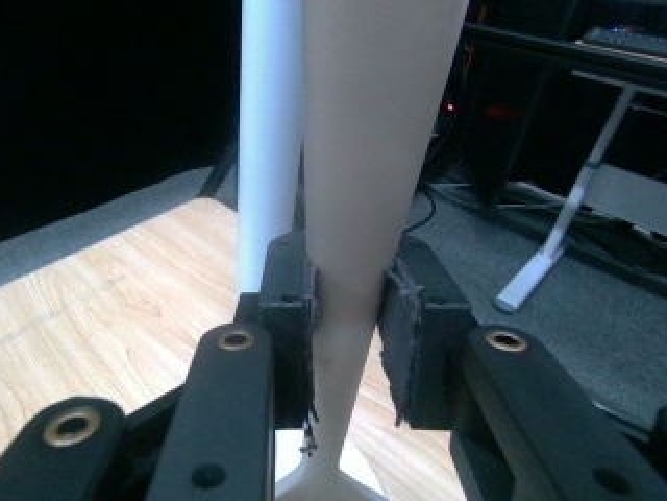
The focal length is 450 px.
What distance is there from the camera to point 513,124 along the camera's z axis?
1.682 metres

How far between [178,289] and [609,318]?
1414 mm

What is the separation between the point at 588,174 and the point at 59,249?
5.502 feet

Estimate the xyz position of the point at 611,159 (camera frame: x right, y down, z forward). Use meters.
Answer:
(0.886, -0.291, 1.513)

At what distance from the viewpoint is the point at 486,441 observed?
72mm

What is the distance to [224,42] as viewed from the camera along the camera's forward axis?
167.9 centimetres

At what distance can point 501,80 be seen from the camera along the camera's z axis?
1.769 m

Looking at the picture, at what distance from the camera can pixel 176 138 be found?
1693 millimetres

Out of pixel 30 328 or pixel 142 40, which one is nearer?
pixel 30 328

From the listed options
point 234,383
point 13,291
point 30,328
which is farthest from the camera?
point 13,291

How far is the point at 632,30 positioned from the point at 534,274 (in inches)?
28.89

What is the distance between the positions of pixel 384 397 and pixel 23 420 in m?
0.319

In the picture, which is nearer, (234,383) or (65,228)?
(234,383)

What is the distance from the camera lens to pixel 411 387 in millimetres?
82

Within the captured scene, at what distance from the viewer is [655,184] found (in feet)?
4.575

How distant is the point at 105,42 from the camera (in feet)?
4.365

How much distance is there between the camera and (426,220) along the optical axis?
181.1cm

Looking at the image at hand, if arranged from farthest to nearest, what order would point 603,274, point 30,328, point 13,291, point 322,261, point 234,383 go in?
point 603,274
point 13,291
point 30,328
point 322,261
point 234,383

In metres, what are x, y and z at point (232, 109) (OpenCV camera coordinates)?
(-0.421, -0.583, 1.847)

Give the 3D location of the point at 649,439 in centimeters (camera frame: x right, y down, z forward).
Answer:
(4.2, 2.5, 6.4)

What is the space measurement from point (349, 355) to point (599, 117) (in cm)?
205.9

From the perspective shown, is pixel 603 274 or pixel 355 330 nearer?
pixel 355 330

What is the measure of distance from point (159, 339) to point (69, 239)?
1.196 metres
